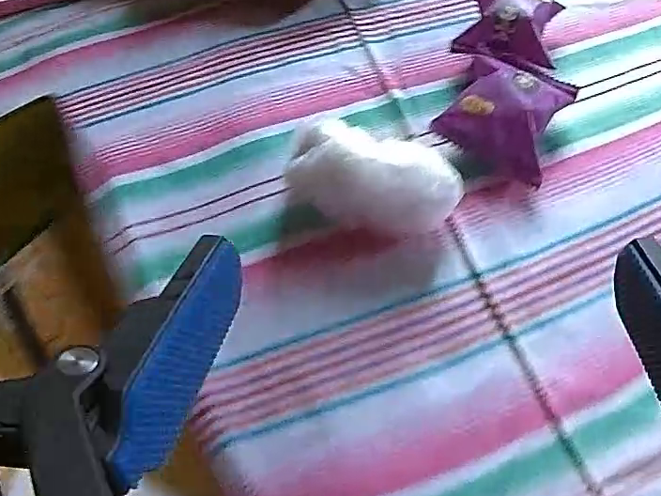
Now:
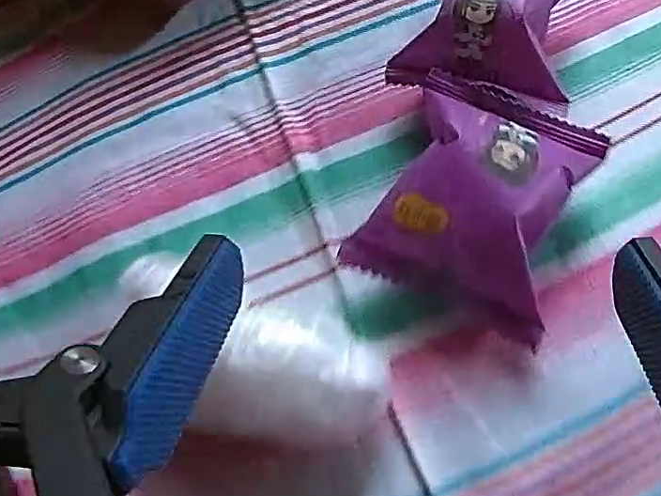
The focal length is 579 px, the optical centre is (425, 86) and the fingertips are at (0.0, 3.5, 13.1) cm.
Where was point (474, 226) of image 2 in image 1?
[506, 111]
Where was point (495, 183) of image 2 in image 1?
[518, 94]
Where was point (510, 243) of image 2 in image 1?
[526, 125]
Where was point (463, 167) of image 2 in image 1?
[501, 83]
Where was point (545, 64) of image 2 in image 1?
[544, 50]
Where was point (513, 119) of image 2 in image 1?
[526, 71]
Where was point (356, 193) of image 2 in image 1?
[428, 112]
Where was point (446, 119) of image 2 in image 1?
[488, 66]
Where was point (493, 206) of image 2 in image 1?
[517, 103]
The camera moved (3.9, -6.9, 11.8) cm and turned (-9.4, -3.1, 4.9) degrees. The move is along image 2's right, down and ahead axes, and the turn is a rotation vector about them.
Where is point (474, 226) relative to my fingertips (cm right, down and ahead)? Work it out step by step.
Match in image 1: (506, 111)
Lens distortion: small
With the camera's turn undone = (506, 111) rotated by (9.4, 3.1, -4.9) degrees = (537, 7)
Shift in y = 7 - 226 = -219 px
Pixels from centre = 7 - 86 = -79 px
Depth = (focal length * move down - pixels from centre * move ahead) / shift = (579 * (-6.9) - (-79) * 11.8) / (-219) = (-3995.1 - (-932.2)) / (-219) = -3062.9 / (-219) = 14.0 cm
Right of the camera = (x - centre x) * depth / focal length = (474 - 425) * 14.0 / 579 = 1.2 cm
Down from the camera = (y - centre y) * depth / focal length = (226 - 86) * 14.0 / 579 = 3.4 cm
Offset = (right, down, depth) - fingertips = (1.2, 3.4, 14.0) - (0.0, 3.5, 13.1) = (1.2, -0.1, 0.9) cm
If I closed now, would that point be between the fingertips? maybe
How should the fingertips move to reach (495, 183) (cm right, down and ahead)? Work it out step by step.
Match in image 1: (518, 94)
Lens distortion: small
With the camera's turn undone = (518, 94) rotated by (9.4, 3.1, -4.9) degrees = (548, -12)
Shift in y = -12 - 183 = -195 px
Pixels from centre = -12 - 86 = -98 px
Depth = (focal length * move down - pixels from centre * move ahead) / shift = (579 * (-6.9) - (-98) * 11.8) / (-195) = (-3995.1 - (-1156.4)) / (-195) = -2838.7 / (-195) = 14.6 cm
Right of the camera = (x - centre x) * depth / focal length = (495 - 425) * 14.6 / 579 = 1.8 cm
Down from the camera = (y - centre y) * depth / focal length = (183 - 86) * 14.6 / 579 = 2.4 cm
Offset = (right, down, depth) - fingertips = (1.8, 2.4, 14.6) - (0.0, 3.5, 13.1) = (1.8, -1.1, 1.5) cm
If I closed now, would that point be between the fingertips? no
